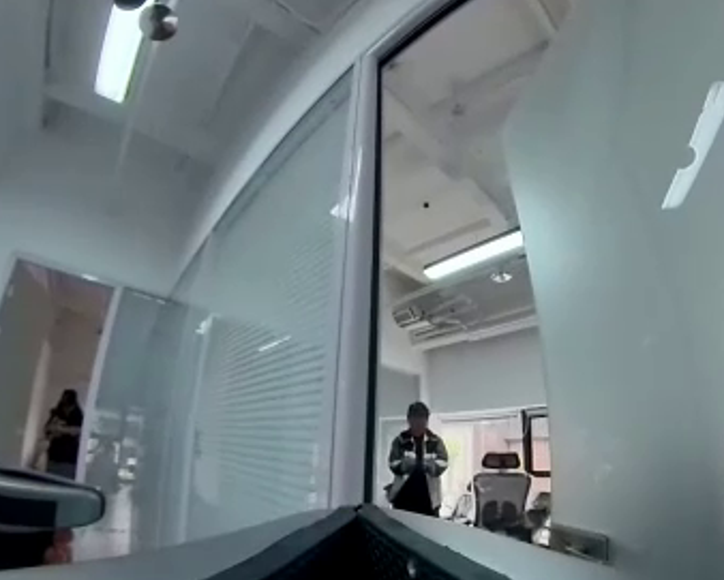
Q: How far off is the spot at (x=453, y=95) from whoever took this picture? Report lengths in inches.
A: About 83.2 in.
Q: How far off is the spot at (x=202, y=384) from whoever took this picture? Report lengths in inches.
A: About 42.6 in.
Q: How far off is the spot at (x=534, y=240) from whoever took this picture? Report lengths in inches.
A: About 33.6 in.
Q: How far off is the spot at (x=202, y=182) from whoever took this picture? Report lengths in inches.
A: About 110.4 in.
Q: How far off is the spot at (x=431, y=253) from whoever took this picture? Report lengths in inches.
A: About 142.5 in.
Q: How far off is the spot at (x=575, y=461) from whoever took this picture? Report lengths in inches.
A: About 22.5 in.
